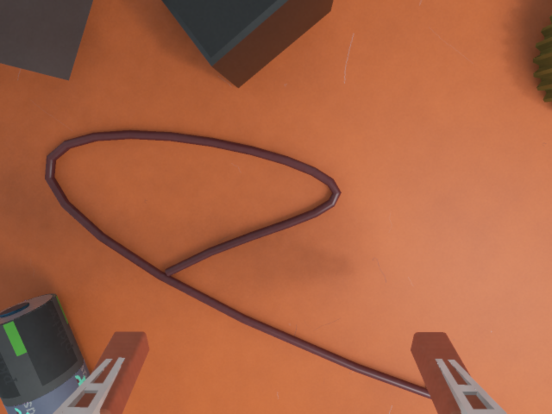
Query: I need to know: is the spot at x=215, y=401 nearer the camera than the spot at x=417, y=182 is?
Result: no
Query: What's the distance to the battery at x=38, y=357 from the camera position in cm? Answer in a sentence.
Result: The camera sees the battery at x=38, y=357 at a depth of 14.6 centimeters.
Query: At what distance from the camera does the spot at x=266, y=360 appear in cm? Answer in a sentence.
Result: The image puts the spot at x=266, y=360 at a depth of 16.9 centimeters.
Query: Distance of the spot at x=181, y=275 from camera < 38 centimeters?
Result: yes
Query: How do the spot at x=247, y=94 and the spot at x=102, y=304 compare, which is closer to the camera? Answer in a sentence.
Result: In the depth comparison of the spot at x=247, y=94 and the spot at x=102, y=304, the closer one is the spot at x=247, y=94.
